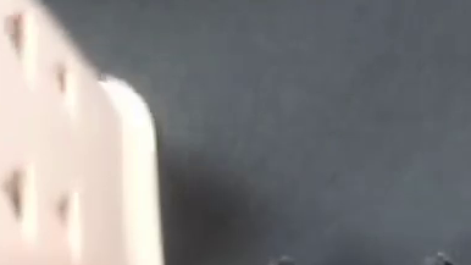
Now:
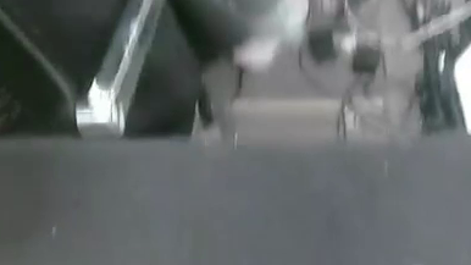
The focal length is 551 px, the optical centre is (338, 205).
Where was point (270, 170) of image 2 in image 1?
out of view
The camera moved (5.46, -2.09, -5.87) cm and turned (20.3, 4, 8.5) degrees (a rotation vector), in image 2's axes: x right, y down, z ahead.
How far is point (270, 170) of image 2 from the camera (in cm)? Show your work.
Match in image 1: out of view, so can't triangulate
Estimated depth ≈ 26.1 cm
